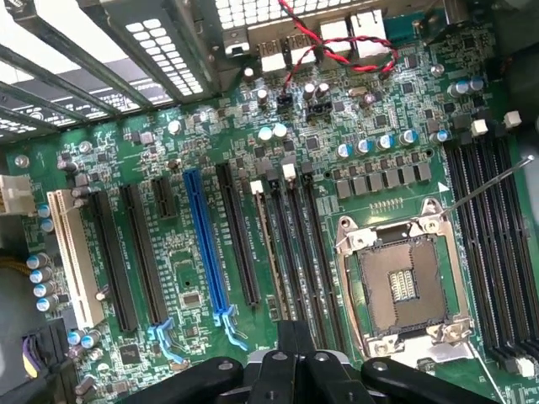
1. After swapping the positions of the ram and the CPU socket in an editor, which side of the ram is the CPU socket on, left or right?
Left.
2. Would it be a mistake to describe the CPU socket as being to the right of the ram in this photo?
No.
